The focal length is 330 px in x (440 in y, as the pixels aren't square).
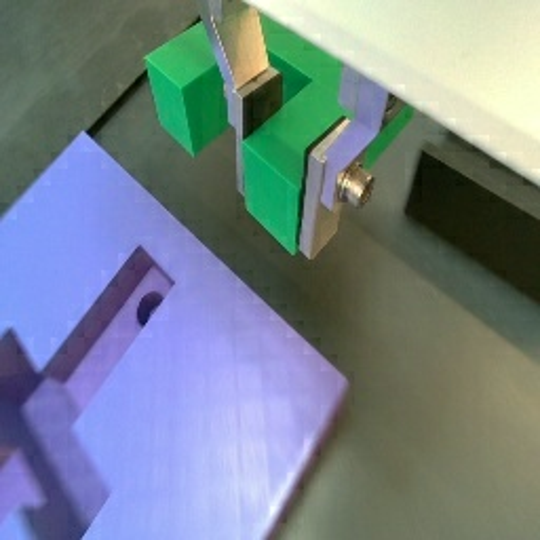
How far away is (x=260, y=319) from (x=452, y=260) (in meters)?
0.143

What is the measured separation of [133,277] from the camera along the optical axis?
0.207 metres

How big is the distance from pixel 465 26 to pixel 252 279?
19.2 centimetres

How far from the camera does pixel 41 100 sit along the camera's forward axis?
0.298m

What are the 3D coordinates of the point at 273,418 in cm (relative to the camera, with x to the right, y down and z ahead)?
(0.4, 5.1, 15.2)

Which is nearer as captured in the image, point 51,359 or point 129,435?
point 129,435

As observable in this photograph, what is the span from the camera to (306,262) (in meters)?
0.239

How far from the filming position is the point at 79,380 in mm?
195

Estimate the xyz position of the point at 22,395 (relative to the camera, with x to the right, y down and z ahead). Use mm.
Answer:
(-161, 62, 218)

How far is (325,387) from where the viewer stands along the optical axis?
15.3 cm

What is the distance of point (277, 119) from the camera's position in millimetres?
139

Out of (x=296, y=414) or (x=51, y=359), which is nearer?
(x=296, y=414)

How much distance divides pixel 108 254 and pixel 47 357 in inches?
2.12

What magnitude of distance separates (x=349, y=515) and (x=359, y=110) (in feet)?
0.523

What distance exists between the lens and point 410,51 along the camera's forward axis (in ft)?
0.208

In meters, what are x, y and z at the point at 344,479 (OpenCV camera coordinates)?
(0.046, 0.088, 0.186)

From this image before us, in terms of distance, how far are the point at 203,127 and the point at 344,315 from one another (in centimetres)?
12.6

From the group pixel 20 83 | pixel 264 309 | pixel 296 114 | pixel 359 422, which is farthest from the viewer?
pixel 20 83

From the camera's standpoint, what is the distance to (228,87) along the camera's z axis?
12.9 centimetres

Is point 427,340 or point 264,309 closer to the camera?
point 264,309

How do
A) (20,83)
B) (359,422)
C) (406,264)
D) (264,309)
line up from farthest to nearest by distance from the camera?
1. (20,83)
2. (406,264)
3. (359,422)
4. (264,309)

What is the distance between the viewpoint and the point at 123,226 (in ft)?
0.674

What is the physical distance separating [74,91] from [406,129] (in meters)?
0.301
